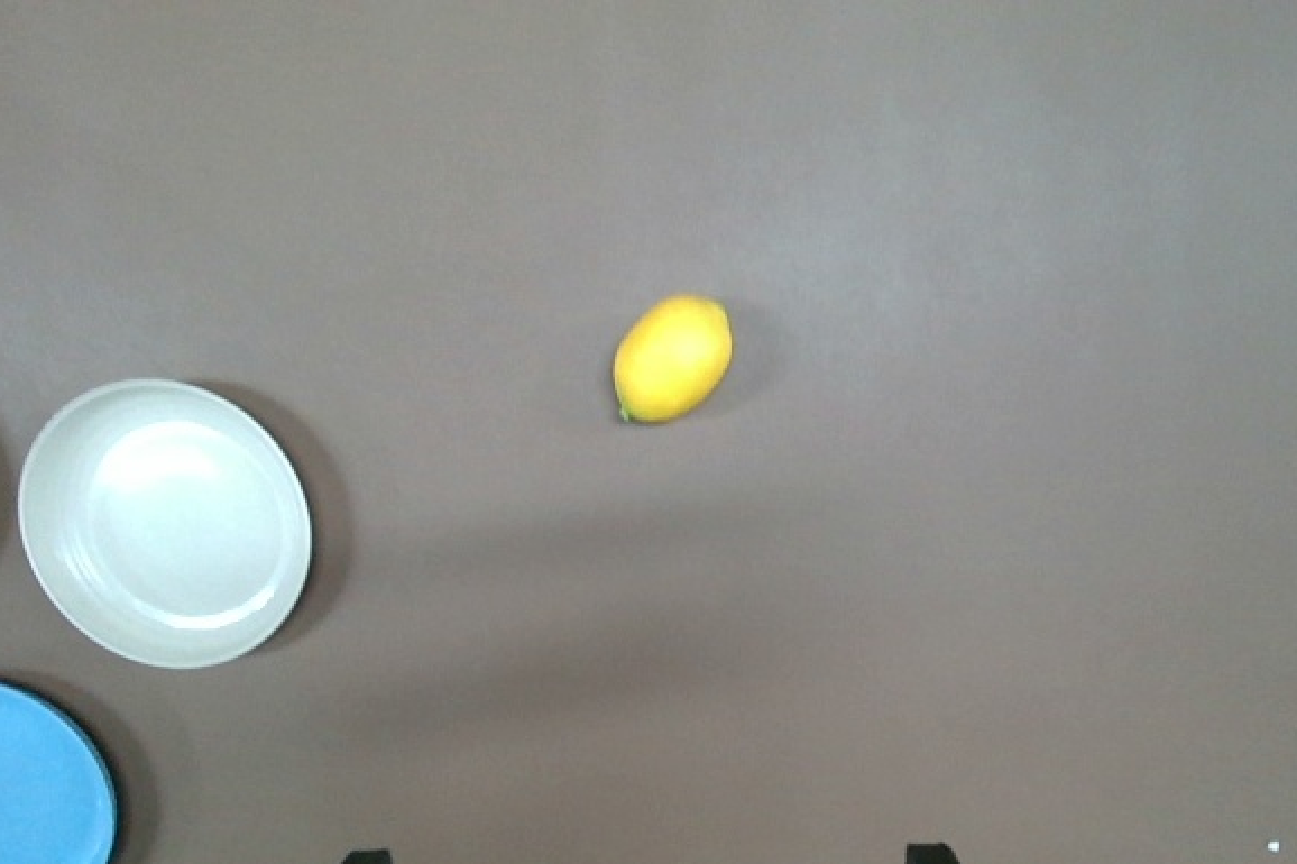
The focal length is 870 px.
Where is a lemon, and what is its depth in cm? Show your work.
Position in the image: (672, 357)
Edge pixels: (673, 297), (673, 418)
Apparent size = 418 - 297 = 121 px
Real size ~ 7.4 cm
Depth = focal length * real size / apparent size = 870 * 7.4 / 121 = 53.2 cm
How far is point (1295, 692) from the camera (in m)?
0.613
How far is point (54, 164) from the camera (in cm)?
55.9
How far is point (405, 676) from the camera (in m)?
0.621
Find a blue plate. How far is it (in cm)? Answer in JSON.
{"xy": [48, 784], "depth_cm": 63.1}
